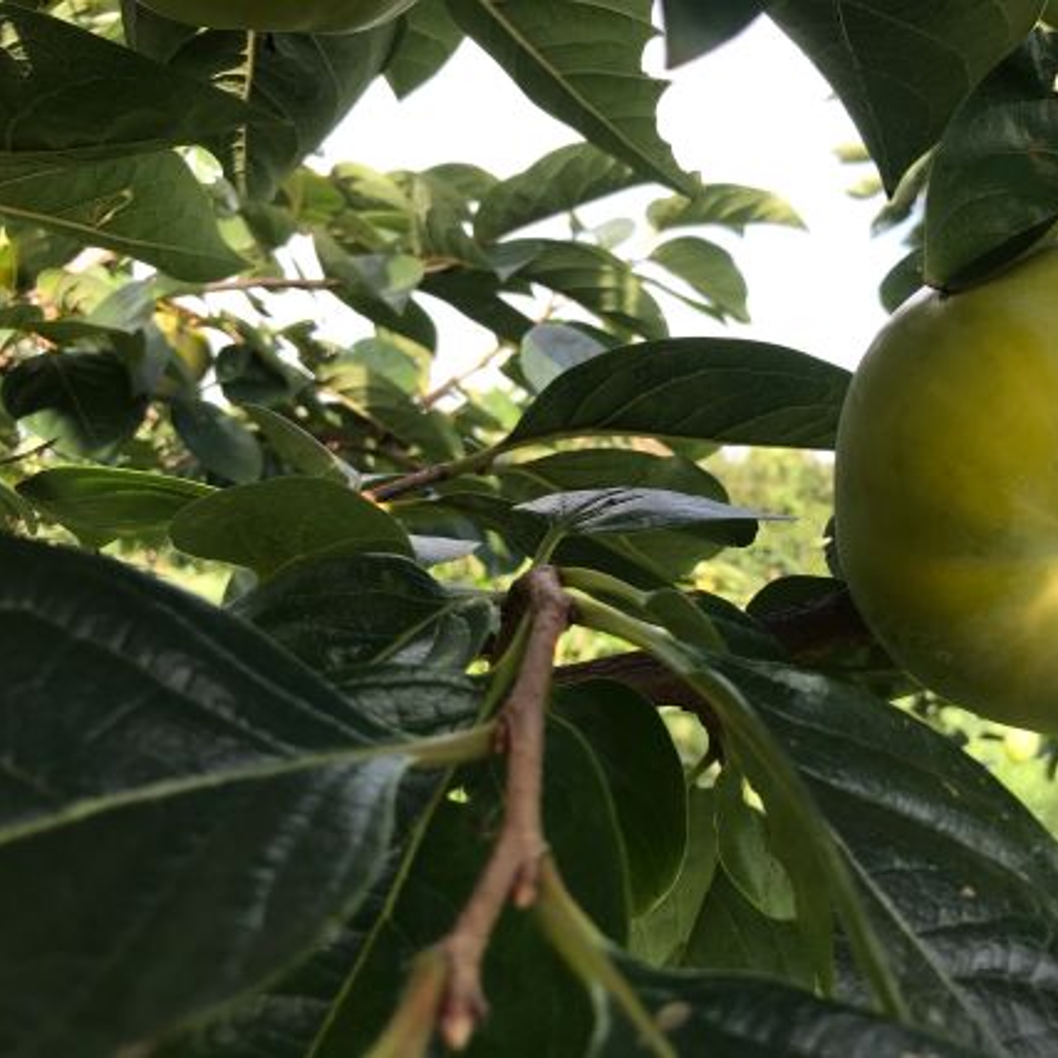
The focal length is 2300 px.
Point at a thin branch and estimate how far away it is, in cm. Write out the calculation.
Location: (784, 628)
Edge pixels: (563, 682), (861, 620)
Span in the image = √((861 − 563)² + (682 − 620)²) = 304 px
Physical span ≈ 5.5 cm
Distance from the camera = focal length × physical span ÷ span in the image = 2300 × 5.5 ÷ 304 = 41.6 cm
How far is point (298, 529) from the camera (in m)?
0.431
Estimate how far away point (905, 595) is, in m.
0.363
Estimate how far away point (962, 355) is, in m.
0.353
